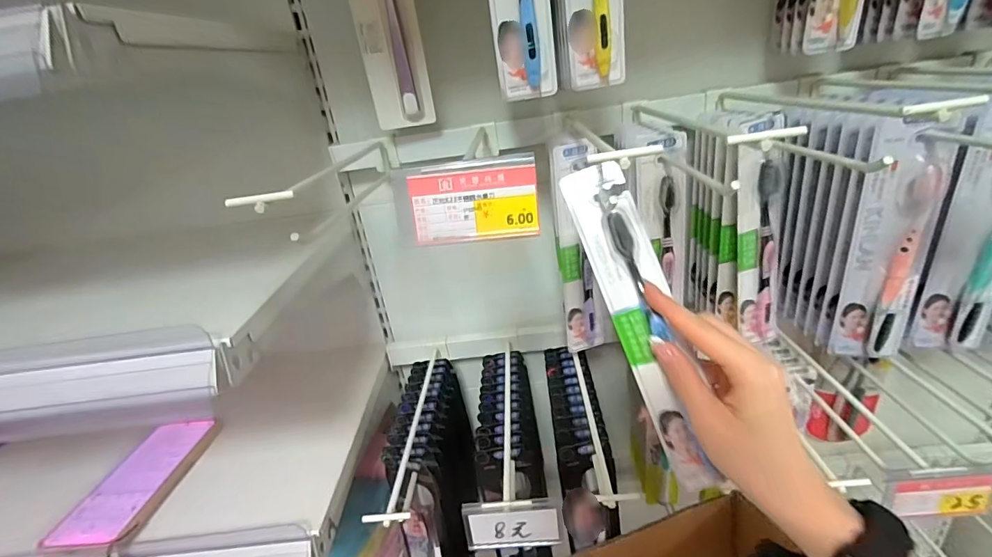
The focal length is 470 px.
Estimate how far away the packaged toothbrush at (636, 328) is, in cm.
32.6
